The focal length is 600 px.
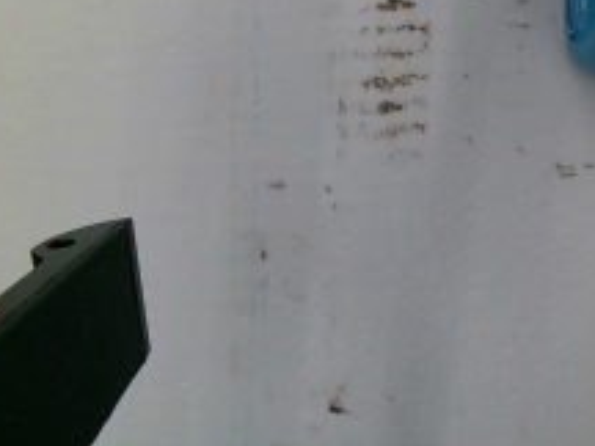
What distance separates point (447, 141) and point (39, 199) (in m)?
0.19

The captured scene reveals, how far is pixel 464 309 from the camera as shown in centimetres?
25.3

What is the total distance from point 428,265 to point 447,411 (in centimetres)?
6.5

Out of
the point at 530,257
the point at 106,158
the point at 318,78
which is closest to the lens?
the point at 530,257

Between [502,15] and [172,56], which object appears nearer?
[502,15]

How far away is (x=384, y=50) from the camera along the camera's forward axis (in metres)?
0.26

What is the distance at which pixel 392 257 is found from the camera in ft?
0.85

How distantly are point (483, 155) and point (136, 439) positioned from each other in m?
0.20

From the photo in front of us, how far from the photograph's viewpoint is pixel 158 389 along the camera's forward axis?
28.6cm

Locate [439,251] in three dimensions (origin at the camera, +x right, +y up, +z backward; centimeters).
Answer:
(6.2, -1.3, -25.5)

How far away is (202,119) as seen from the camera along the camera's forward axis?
28.0cm

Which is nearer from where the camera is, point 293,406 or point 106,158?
point 293,406

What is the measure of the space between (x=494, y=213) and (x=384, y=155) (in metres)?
0.05

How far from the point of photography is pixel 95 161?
29.3 cm

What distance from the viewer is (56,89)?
0.974ft

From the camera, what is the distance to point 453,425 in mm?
254

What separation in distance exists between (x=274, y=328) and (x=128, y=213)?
0.285ft

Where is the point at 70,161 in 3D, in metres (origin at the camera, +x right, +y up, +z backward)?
(-0.105, 0.029, -0.295)

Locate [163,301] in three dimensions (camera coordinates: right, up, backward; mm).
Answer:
(-60, -36, -285)

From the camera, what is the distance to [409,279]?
25.8 centimetres

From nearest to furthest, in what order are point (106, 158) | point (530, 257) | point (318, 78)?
point (530, 257), point (318, 78), point (106, 158)

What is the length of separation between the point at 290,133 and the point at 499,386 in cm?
14.4
